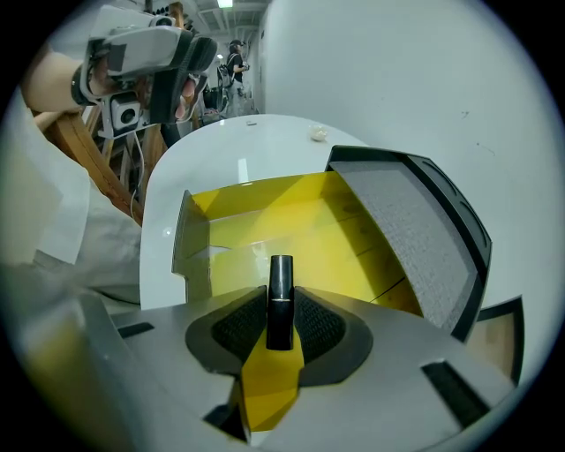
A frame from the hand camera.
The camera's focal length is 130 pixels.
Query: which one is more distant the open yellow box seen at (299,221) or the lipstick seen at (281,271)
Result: the open yellow box
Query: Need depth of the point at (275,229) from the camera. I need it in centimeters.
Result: roughly 15.1 centimeters
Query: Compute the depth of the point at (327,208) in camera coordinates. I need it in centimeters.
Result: roughly 16.9 centimeters
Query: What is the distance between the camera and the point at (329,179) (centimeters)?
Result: roughly 15.2 centimeters
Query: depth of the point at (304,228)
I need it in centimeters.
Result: roughly 15.3 centimeters
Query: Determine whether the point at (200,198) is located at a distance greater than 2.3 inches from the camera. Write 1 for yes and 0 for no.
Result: 1
